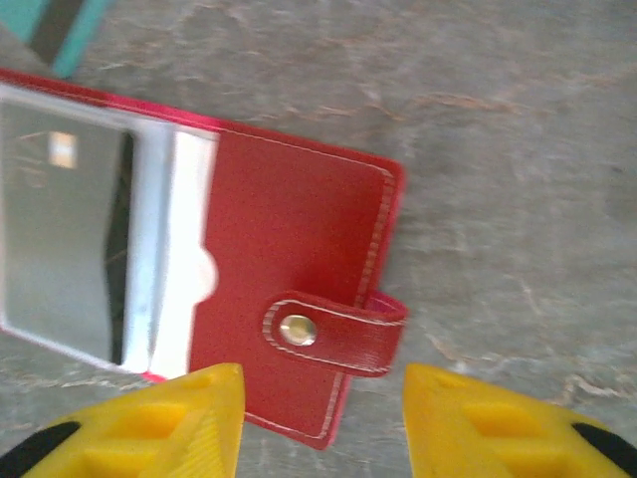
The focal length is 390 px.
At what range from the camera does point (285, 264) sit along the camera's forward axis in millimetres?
124

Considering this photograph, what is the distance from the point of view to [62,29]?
0.129 m

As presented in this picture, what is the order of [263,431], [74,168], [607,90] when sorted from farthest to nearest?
[263,431] > [74,168] > [607,90]

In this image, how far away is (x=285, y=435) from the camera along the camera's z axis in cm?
14.0

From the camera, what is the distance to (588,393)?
0.121m

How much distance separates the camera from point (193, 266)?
0.133 metres

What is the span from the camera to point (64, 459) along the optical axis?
0.179 ft

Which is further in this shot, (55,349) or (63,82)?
(55,349)

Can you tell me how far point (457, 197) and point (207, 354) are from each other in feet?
0.332

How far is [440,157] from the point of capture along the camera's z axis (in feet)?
0.374

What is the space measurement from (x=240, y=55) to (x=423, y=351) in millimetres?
111

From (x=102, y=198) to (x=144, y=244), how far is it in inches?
0.78

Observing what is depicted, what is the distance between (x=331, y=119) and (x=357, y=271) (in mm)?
47

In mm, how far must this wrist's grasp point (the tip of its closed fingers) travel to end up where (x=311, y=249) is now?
42

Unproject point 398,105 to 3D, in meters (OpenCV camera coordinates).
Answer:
(0.022, -0.038, 0.113)

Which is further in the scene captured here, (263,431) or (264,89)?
(263,431)

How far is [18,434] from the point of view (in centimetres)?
18.0

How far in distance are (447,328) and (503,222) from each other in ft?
0.124

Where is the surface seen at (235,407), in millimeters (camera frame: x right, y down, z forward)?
(-19, 38, 86)

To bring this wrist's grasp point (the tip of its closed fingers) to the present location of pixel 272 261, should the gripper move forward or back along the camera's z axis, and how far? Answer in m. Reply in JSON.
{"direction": "forward", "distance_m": 0.032}

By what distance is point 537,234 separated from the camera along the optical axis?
0.113 meters

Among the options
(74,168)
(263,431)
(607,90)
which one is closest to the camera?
(607,90)

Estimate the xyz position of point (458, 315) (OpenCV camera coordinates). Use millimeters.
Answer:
(43, 25, 124)

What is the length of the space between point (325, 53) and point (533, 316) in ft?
0.332

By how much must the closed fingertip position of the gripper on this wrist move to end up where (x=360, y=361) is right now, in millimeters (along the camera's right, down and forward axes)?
(11, 2, 20)

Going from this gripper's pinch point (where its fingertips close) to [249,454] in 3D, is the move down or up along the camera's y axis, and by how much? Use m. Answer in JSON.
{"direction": "down", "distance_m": 0.052}

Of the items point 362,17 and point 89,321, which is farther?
point 89,321
